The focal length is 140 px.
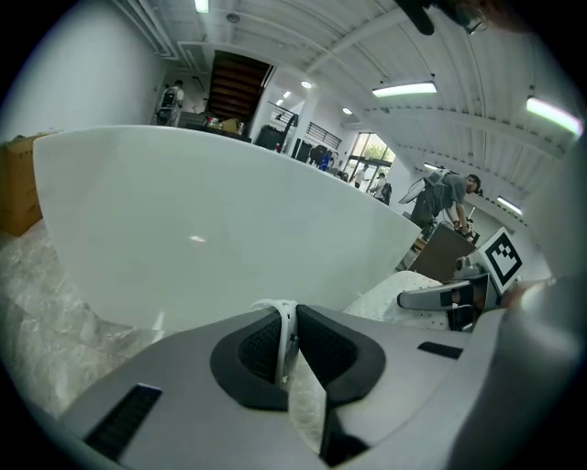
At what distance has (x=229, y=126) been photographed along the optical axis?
85.57 inches

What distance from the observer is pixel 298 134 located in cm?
274.9

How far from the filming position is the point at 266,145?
285.5 cm

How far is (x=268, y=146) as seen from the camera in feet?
9.423

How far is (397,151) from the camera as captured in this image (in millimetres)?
4059
